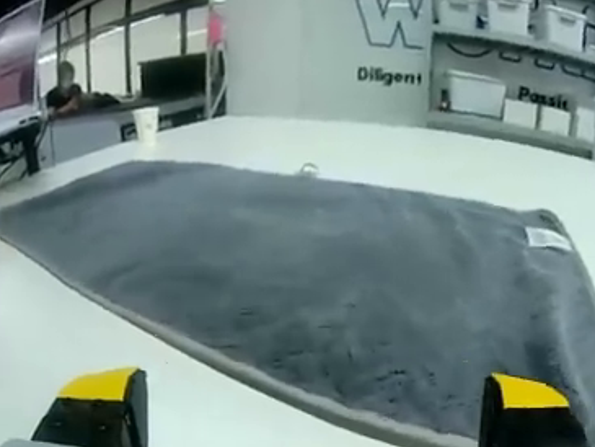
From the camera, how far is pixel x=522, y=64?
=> 79.0 inches.
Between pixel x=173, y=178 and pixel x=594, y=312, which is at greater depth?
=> Pixel x=173, y=178.
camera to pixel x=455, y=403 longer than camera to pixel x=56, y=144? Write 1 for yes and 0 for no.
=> 0
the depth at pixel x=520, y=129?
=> 71.7 inches.
